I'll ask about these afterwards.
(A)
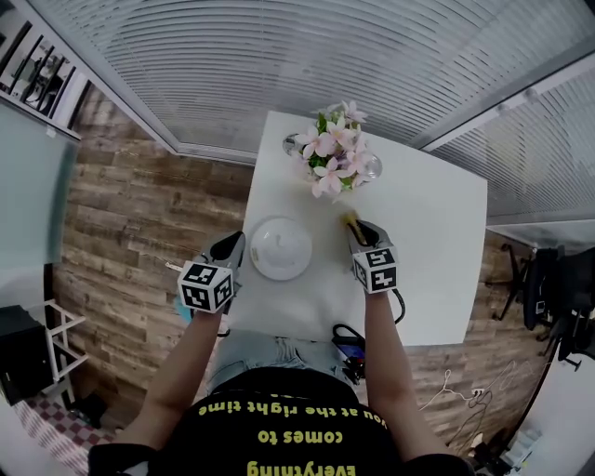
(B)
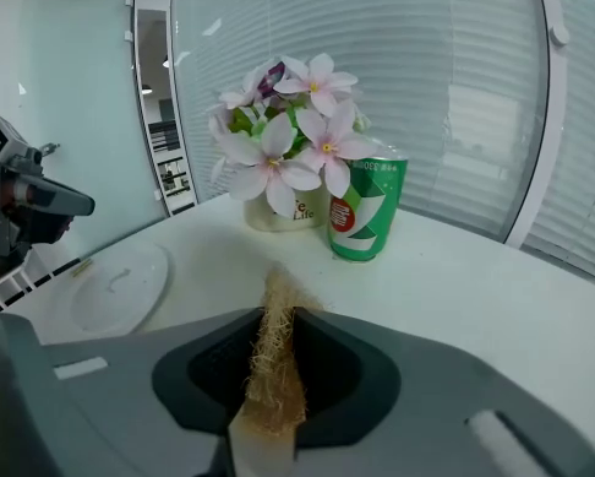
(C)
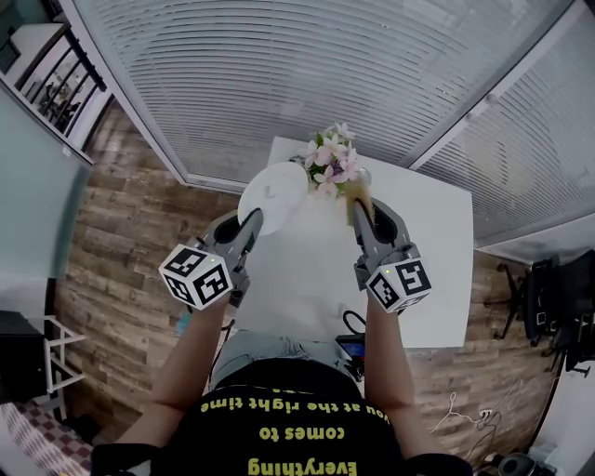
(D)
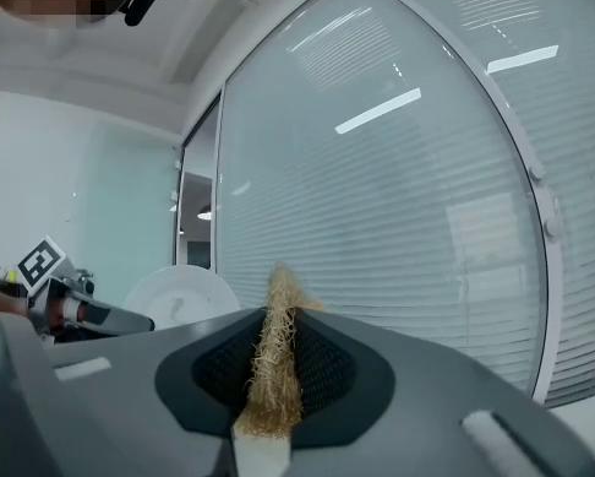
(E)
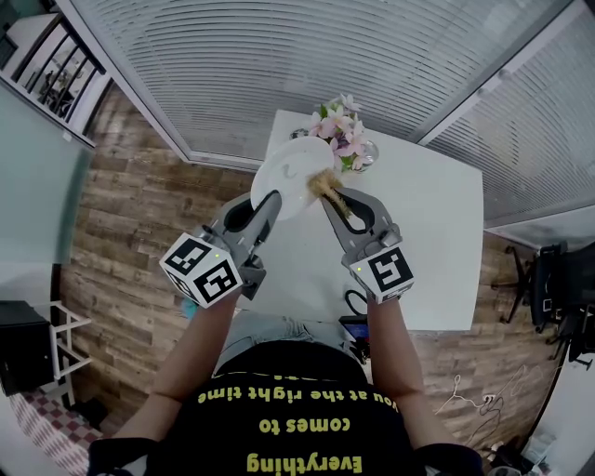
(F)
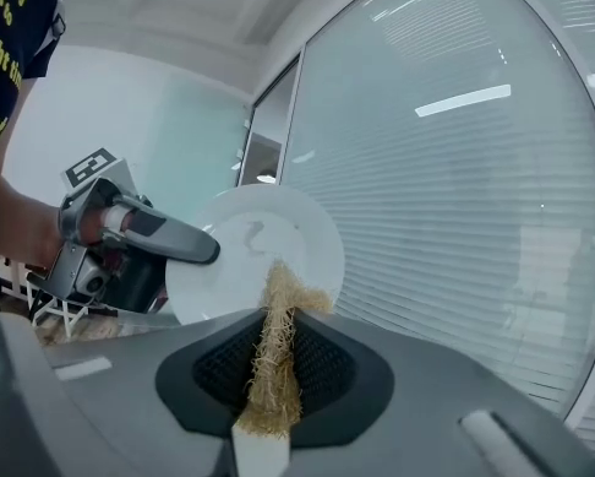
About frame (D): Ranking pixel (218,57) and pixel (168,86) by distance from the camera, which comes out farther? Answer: pixel (168,86)
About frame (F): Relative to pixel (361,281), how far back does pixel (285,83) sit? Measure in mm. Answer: 720 millimeters
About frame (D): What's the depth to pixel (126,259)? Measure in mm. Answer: 1118 millimeters
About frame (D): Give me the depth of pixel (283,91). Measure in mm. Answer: 598 millimeters
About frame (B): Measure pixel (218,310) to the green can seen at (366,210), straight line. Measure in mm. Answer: 148 millimeters
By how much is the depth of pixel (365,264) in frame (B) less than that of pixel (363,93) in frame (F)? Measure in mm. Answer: 314 millimeters
